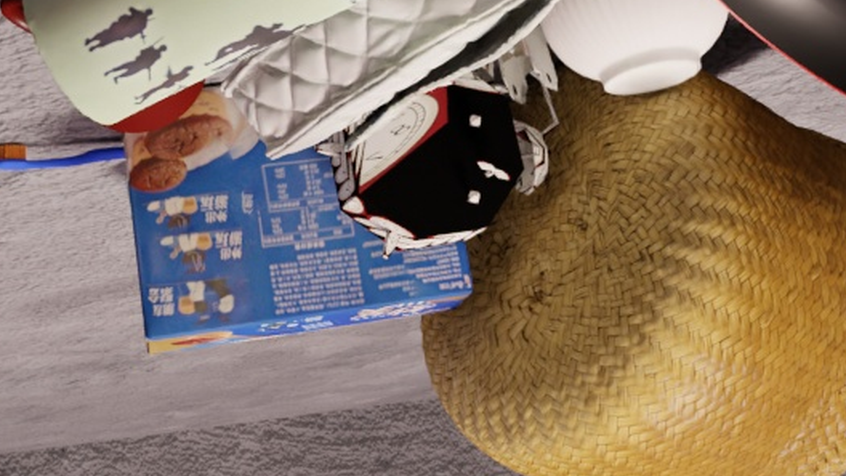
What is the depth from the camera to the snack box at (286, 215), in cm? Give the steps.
Opposite edges: (134, 250), (465, 250)
Real size parallel to the image plane ≈ 21.2 cm
Apparent size = 465 - 134 = 331 px
Focal length ≈ 1470 px
Distance = focal length × real size / apparent size = 1470 × 21.2 / 331 = 94.2 cm
